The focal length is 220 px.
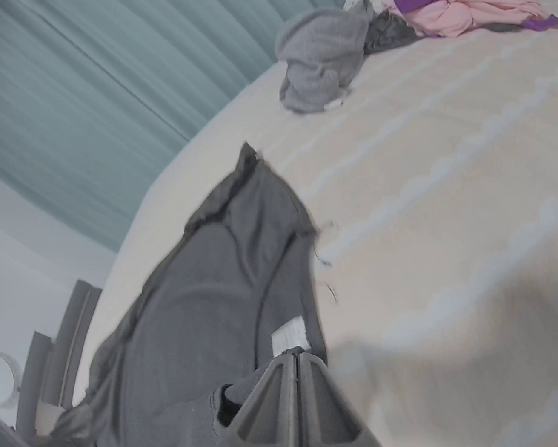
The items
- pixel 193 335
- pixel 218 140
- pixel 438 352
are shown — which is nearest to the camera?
pixel 438 352

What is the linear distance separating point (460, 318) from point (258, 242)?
180 mm

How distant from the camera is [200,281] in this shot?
0.839 ft

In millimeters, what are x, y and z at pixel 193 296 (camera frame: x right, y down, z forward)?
(-104, 86, 248)

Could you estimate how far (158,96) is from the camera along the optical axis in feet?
4.16

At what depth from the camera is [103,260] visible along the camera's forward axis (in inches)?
80.13

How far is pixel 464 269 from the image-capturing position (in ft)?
0.31

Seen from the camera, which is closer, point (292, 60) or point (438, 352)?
point (438, 352)

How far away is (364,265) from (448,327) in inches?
2.54

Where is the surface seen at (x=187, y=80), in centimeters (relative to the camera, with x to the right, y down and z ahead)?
(-58.7, -91.9, 124.1)

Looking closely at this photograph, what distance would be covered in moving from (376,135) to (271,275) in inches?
6.62

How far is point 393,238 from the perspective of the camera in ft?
0.44

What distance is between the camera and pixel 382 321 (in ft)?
0.36

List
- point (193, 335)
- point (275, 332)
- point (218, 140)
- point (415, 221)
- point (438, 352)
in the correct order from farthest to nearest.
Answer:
point (218, 140), point (193, 335), point (275, 332), point (415, 221), point (438, 352)

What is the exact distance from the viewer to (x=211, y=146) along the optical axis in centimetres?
65.2

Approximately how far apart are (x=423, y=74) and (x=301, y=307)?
29.3 cm

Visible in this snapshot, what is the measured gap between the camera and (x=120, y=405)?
0.24 metres

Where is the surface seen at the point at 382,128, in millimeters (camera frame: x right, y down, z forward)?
(102, -97, 200)

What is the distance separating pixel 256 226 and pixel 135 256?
0.55 metres

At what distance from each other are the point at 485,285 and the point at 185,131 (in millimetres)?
1731

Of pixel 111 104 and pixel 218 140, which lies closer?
pixel 218 140

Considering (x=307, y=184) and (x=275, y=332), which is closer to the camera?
(x=275, y=332)

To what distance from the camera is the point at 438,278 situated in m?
0.10
